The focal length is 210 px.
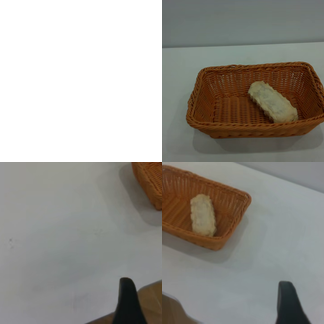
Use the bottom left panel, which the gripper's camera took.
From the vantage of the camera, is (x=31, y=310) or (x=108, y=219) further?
(x=108, y=219)

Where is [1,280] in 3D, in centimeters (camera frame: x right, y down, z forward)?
(-15.7, 7.5, 42.5)

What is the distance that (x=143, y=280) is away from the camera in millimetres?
395

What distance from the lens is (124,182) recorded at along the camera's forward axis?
527 millimetres

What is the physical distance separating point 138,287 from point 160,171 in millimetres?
313

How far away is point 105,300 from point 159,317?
98mm

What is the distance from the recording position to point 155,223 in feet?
1.50

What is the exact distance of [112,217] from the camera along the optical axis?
47.6 cm

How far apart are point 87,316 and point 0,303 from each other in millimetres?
168

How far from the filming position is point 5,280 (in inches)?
16.71

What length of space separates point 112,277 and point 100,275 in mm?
25

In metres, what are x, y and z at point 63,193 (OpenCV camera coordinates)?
(-0.044, -0.124, 0.527)

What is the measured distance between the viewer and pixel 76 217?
1.594 feet

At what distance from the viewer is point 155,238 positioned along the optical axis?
0.44 m

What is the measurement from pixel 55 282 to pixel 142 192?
0.30 meters

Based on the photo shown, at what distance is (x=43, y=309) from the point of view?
1.271 ft

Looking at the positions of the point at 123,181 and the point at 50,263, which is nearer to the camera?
the point at 50,263

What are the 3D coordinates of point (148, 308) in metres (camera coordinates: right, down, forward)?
(0.122, 0.119, 0.368)

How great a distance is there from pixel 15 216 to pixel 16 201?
0.155 feet

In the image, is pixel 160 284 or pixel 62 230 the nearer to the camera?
pixel 160 284

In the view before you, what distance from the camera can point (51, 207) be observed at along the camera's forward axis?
1.667 feet
